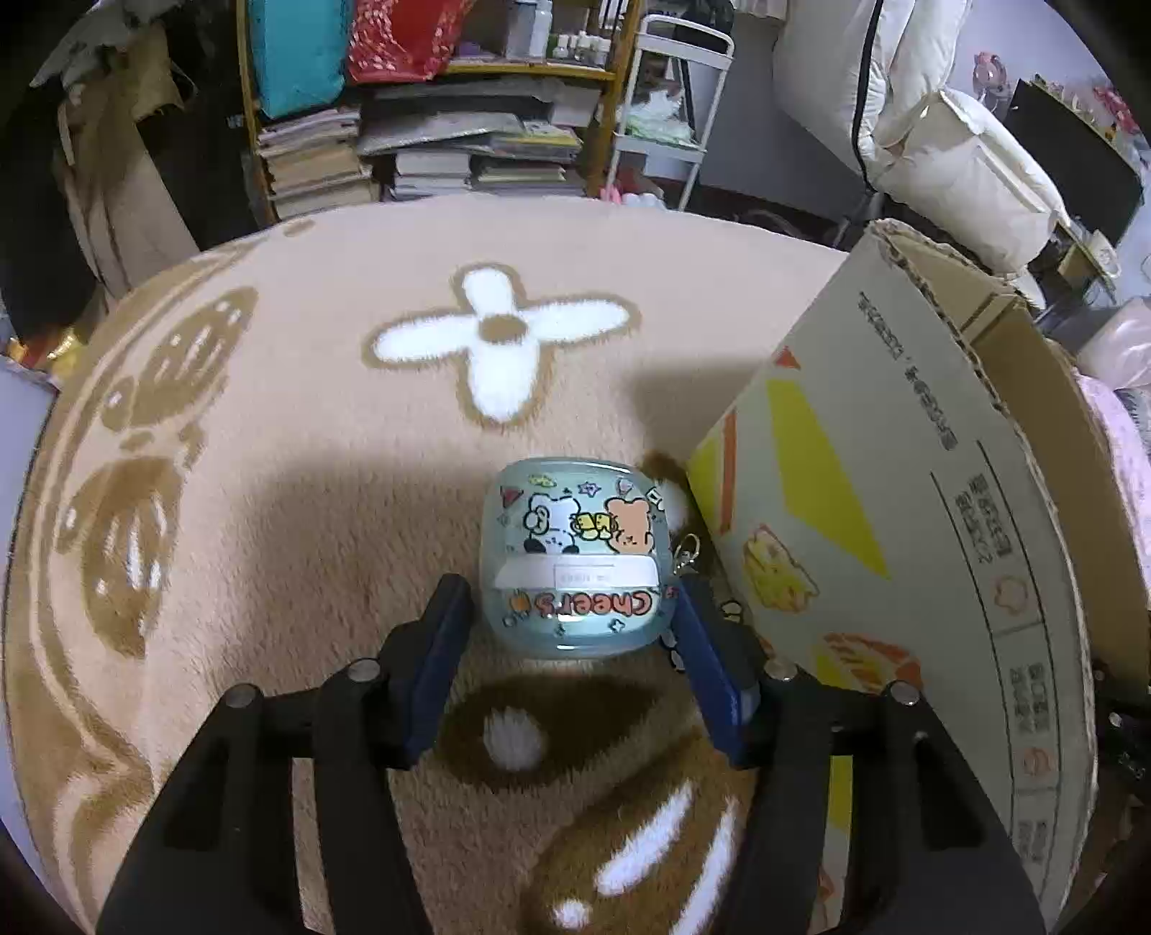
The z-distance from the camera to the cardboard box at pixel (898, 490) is 7 cm.
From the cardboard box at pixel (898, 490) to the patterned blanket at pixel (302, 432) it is 18 cm.
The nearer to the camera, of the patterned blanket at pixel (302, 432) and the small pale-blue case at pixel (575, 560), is the small pale-blue case.
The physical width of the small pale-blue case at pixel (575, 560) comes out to 5 cm.
